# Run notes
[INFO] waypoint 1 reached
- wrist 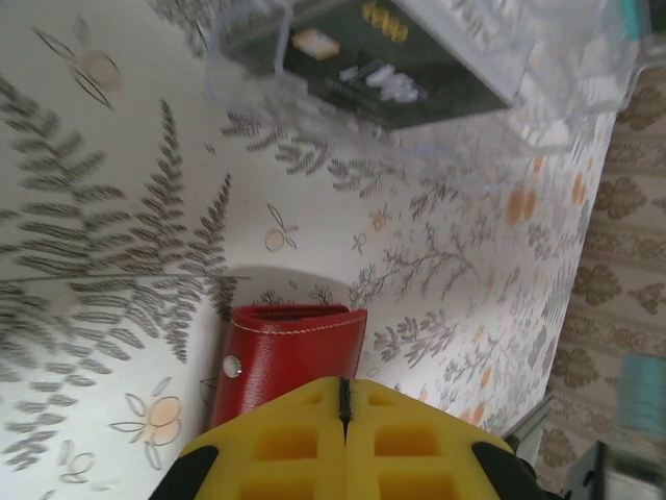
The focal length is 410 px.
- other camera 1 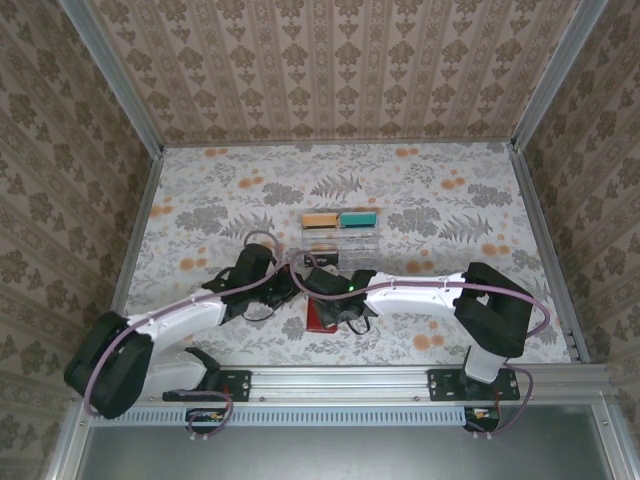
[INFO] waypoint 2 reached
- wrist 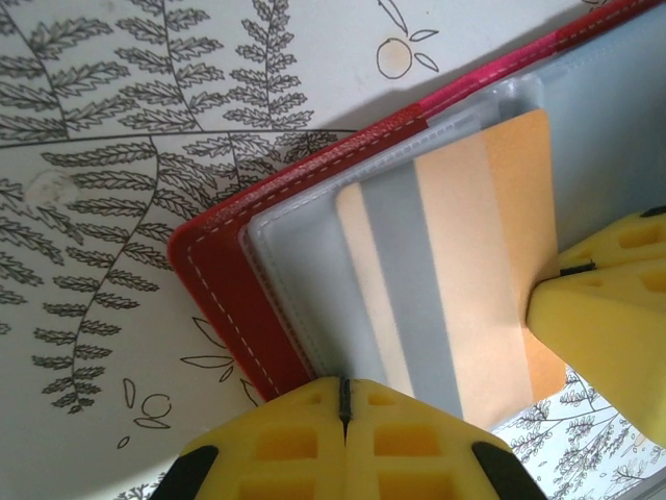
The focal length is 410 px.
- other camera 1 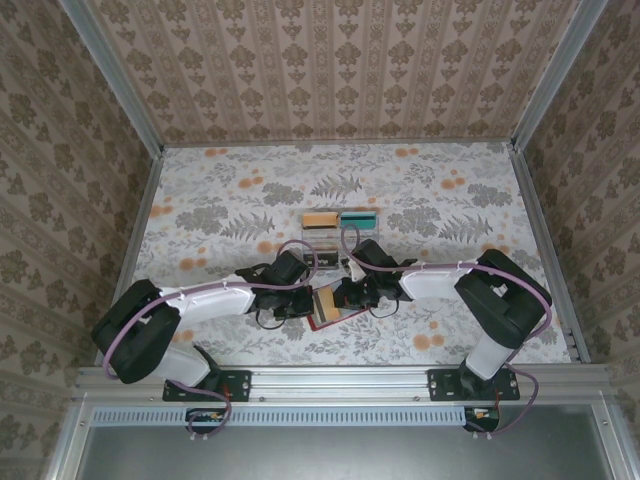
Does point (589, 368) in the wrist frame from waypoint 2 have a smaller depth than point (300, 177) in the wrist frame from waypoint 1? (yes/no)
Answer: yes
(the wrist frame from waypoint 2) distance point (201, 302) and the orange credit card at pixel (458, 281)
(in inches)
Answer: around 2.3in
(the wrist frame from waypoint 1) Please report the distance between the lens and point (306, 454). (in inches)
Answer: around 2.8in
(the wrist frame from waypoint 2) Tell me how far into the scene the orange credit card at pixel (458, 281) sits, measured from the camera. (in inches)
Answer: around 3.8in
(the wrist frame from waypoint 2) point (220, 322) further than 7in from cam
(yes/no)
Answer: no
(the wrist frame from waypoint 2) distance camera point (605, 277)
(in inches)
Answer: around 3.7in
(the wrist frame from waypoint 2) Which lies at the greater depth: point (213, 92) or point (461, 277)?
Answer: point (461, 277)
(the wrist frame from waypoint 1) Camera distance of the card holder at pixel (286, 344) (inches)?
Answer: around 5.1in
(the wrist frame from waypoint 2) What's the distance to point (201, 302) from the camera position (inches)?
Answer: around 3.0in
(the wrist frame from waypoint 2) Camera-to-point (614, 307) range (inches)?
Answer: around 3.4in
